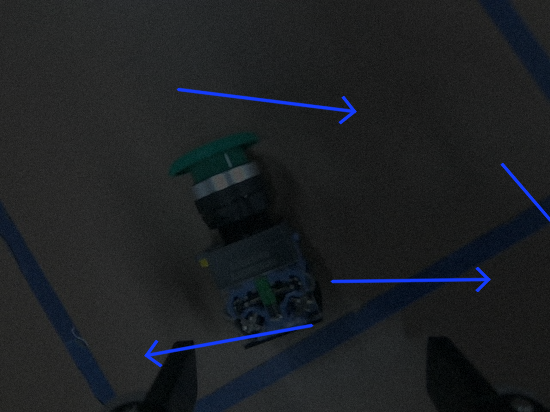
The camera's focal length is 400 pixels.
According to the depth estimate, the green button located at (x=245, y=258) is sixteen centimetres from the camera.
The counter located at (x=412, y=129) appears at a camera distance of seventeen centimetres.
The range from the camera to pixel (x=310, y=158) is seventeen centimetres.
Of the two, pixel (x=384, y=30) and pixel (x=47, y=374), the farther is pixel (x=47, y=374).
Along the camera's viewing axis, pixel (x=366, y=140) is seventeen centimetres out.
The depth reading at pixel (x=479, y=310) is seventeen centimetres.
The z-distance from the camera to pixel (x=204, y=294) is eighteen centimetres.
